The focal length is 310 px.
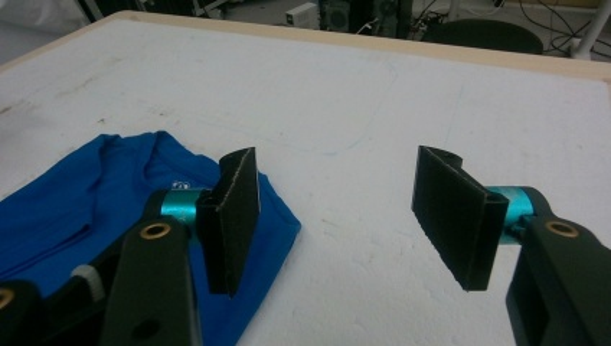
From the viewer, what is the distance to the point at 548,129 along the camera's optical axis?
0.894ft

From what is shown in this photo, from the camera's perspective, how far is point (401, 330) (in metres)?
0.18

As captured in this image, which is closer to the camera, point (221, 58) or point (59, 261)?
point (59, 261)

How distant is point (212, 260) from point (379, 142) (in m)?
0.23

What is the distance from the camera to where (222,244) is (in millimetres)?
75

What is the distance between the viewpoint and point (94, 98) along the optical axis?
1.344 feet

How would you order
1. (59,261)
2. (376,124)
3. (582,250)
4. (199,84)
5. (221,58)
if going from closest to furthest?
(582,250) < (59,261) < (376,124) < (199,84) < (221,58)

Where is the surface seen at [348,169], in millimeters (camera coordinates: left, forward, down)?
(-37, 267, -3)

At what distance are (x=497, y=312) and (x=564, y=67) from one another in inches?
11.77

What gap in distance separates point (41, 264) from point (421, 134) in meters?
0.33

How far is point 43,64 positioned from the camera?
1.683 ft

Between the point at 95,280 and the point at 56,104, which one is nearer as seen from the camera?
the point at 95,280

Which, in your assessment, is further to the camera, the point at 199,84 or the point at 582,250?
the point at 199,84

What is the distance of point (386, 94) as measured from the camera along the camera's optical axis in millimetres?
336

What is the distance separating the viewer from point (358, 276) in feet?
0.67

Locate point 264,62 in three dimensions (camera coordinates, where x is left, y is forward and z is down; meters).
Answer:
(0.055, 0.421, -0.148)

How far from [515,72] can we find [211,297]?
369 mm

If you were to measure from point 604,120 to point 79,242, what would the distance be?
1.478 feet

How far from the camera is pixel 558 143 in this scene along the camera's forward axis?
0.850 ft

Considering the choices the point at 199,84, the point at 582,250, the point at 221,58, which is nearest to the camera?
the point at 582,250

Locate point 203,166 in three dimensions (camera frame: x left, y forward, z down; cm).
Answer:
(9.1, 28.1, -0.5)

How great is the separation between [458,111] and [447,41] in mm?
713

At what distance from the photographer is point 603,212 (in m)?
0.21
